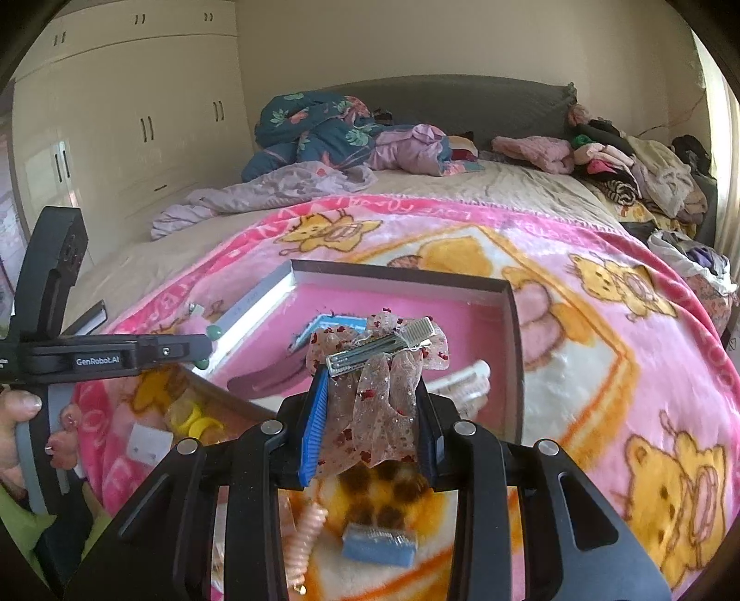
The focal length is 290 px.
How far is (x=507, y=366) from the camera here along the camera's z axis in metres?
0.24

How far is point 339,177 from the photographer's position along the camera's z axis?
3.042ft

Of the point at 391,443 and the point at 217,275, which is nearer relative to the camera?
the point at 391,443

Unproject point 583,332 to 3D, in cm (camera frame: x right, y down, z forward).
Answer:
(25.8, 3.4, 26.5)

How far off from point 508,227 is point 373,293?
360mm

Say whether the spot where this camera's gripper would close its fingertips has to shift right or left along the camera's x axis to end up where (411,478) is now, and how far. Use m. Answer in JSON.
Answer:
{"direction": "right", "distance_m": 0.030}

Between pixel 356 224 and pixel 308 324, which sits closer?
pixel 308 324

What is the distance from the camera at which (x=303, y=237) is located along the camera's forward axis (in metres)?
0.56

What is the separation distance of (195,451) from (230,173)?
292.4 centimetres

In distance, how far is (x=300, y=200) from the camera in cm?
85.1

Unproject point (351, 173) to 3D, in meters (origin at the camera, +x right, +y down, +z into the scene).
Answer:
(-0.061, -0.511, 1.032)

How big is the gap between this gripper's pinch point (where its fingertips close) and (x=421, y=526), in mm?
120

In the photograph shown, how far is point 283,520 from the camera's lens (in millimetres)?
139

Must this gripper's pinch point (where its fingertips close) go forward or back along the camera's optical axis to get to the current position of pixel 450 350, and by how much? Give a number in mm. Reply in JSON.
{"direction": "forward", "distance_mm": 147}

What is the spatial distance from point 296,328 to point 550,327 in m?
0.30

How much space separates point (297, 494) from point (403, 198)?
2.196 ft

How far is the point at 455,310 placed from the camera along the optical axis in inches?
12.94

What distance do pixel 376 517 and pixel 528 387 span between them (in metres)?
0.17

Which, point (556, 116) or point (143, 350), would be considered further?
point (556, 116)

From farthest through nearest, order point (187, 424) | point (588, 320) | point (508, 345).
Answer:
point (588, 320)
point (508, 345)
point (187, 424)

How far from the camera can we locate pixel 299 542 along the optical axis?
134 mm

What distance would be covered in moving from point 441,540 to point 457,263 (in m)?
0.37

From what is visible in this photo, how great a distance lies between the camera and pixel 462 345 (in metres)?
0.28

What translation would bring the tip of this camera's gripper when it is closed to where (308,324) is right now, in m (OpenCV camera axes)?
(-0.071, -0.013, 0.201)

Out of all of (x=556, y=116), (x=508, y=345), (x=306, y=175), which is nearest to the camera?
(x=508, y=345)

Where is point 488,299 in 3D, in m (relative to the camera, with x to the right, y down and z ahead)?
(0.148, -0.005, 0.325)

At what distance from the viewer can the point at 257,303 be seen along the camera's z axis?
13.62 inches
